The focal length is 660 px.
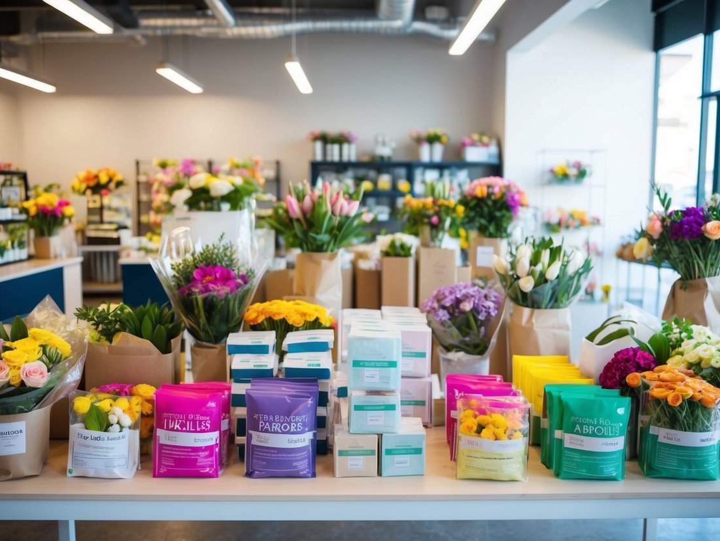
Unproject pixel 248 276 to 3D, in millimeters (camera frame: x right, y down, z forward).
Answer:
(-384, 19, 2268)

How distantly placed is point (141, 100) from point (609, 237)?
248 inches

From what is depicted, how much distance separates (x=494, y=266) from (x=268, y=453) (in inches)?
46.4

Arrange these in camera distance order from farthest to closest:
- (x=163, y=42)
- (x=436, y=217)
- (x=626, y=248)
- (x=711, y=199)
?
(x=163, y=42)
(x=626, y=248)
(x=436, y=217)
(x=711, y=199)

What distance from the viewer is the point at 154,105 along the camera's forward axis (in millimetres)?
8936

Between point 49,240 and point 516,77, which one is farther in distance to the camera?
point 516,77

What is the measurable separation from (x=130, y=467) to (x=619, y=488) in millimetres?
1243

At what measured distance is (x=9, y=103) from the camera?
8771 mm

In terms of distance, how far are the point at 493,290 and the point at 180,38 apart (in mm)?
7578

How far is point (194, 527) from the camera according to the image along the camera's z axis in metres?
2.68

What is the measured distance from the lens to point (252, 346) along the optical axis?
74.7 inches

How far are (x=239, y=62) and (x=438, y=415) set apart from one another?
7.69m

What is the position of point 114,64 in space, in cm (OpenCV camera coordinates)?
(-334, -280, 889)

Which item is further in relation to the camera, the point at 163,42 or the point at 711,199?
the point at 163,42

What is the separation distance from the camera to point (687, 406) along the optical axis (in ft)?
5.44

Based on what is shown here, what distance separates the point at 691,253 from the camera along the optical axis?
2500 mm

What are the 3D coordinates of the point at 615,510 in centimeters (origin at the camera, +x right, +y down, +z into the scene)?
(64, 60, 165)

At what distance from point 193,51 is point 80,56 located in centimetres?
157

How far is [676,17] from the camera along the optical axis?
688 centimetres

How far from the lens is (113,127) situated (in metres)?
8.99

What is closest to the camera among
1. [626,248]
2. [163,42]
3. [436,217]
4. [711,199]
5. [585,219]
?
[711,199]

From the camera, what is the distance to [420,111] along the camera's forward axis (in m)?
8.83

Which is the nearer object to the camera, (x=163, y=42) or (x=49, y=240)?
(x=49, y=240)
